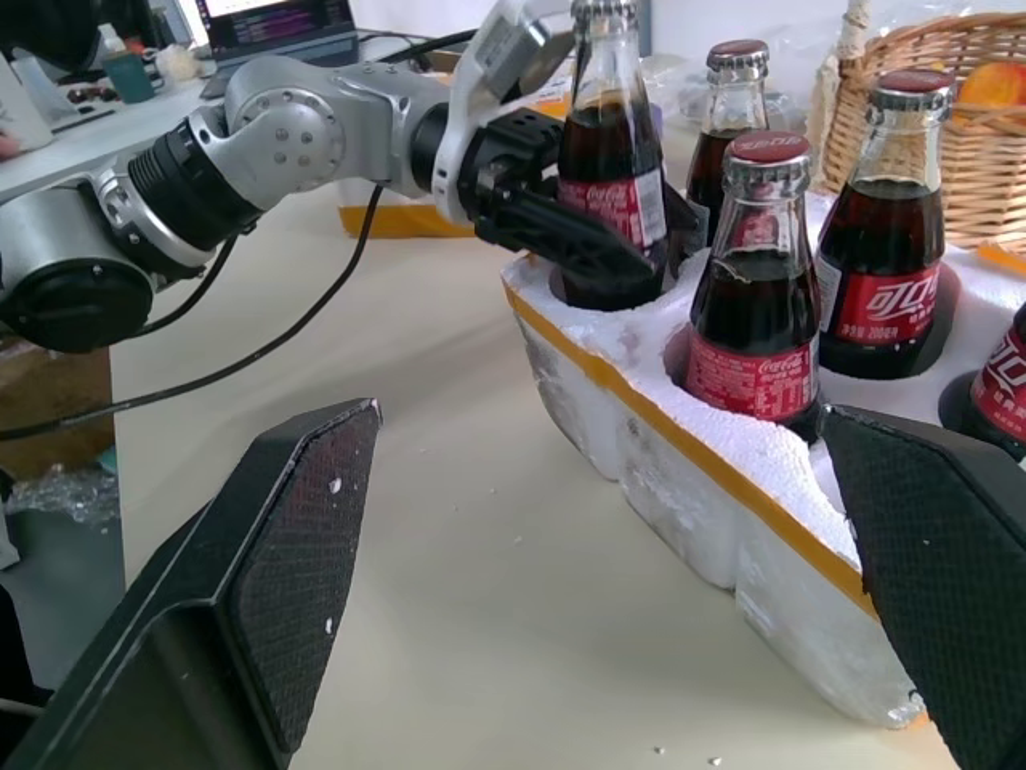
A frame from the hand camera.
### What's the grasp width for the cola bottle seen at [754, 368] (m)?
Around 0.040 m, I'd say.

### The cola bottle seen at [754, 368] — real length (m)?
That's around 0.100 m.

